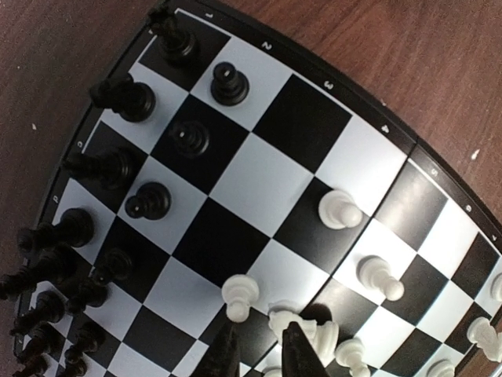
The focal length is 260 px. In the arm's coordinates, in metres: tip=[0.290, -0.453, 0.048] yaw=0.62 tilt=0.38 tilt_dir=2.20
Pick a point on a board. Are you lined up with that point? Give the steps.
Board: at (307, 135)
Going straight down, the gripper lands at: (261, 311)
Offset right in the image ≈ 0.019 m
Offset up in the image ≈ 0.077 m
Image right, in the arm's axes = (cos(yaw), sin(yaw)) = (cos(0.62), sin(0.62)) = (0.814, 0.581)
Image up, in the arm's axes = (-sin(yaw), cos(yaw)) = (-0.581, 0.814)
Move = offset right · image right + offset up · image up = 0.019 · (0.814, 0.581) + 0.077 · (-0.581, 0.814) = (-0.029, 0.074) m
Target = tip + move = (0.290, -0.453) + (-0.029, 0.074) = (0.261, -0.379) m
Distance to move = √((-0.029)² + 0.074²) = 0.079 m
Lined up (within 0.02 m)? 0.079 ≥ 0.02, so no
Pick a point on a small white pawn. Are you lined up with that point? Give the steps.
Small white pawn: at (239, 290)
Going straight down, the gripper lands at: (261, 311)
Offset right in the image ≈ -0.009 m
Offset up in the image ≈ 0.014 m
Image right, in the arm's axes = (cos(yaw), sin(yaw)) = (cos(0.62), sin(0.62)) = (0.814, 0.581)
Image up, in the arm's axes = (-sin(yaw), cos(yaw)) = (-0.581, 0.814)
Move = offset right · image right + offset up · image up = -0.009 · (0.814, 0.581) + 0.014 · (-0.581, 0.814) = (-0.015, 0.006) m
Target = tip + move = (0.290, -0.453) + (-0.015, 0.006) = (0.275, -0.447) m
Distance to move = √((-0.015)² + 0.006²) = 0.016 m
Lined up (within 0.02 m)? 0.016 < 0.02, so yes
